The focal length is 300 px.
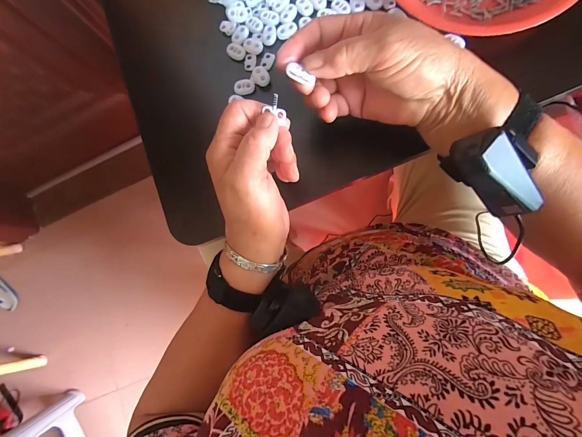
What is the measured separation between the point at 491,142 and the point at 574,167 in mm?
76

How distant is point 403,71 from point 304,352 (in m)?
0.199

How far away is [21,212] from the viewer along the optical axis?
124.2cm

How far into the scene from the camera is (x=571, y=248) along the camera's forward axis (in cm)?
23.2

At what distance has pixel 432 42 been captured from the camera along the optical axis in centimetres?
19.7

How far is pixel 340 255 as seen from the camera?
1.171 ft

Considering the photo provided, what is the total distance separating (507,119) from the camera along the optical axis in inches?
8.25

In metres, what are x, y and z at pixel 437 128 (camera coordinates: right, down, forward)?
(0.115, -0.071, 0.234)

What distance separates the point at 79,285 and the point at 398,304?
1402 mm

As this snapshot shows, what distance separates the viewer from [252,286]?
24.1 centimetres

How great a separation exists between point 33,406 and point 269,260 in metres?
1.535

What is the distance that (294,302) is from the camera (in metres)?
0.237

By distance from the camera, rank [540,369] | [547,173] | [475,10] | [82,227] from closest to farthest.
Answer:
[540,369] < [547,173] < [475,10] < [82,227]

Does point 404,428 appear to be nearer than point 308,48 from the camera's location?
Yes

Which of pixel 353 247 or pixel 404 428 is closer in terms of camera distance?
pixel 404 428

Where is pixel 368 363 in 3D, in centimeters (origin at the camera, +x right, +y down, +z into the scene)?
(4.6, 8.7, 18.0)

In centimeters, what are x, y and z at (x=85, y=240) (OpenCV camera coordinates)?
(-83.5, 8.9, 122.0)

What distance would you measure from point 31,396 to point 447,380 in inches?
65.01

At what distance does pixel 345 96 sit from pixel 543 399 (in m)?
0.233

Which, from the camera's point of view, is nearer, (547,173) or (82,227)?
(547,173)

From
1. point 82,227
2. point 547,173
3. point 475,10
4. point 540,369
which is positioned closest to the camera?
point 540,369

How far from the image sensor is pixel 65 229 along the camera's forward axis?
48.76 inches

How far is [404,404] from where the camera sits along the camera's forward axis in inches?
6.06
